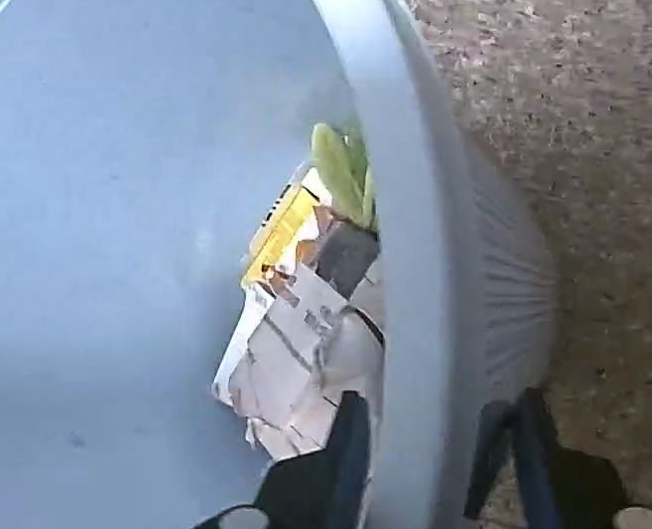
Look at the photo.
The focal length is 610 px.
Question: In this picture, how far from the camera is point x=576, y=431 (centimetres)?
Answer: 30.7

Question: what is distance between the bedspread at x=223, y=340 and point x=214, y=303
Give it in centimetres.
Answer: No bedspread visible.

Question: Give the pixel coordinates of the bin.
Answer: x=88, y=238

